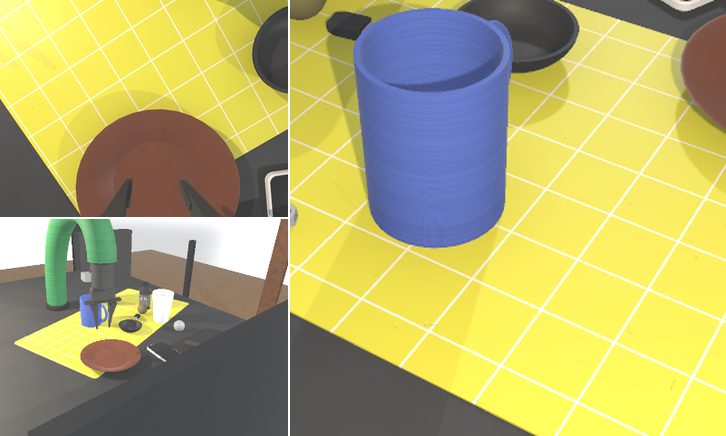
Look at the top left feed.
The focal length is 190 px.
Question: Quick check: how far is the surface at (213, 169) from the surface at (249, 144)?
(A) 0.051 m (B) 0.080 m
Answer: (A)

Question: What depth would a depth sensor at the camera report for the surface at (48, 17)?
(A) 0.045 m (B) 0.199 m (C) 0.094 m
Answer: (B)

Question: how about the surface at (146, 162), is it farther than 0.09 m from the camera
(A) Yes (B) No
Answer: (A)

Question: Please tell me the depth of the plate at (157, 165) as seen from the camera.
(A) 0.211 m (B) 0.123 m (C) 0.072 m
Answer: (A)

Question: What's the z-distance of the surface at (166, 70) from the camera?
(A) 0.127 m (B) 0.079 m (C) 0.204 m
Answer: (C)

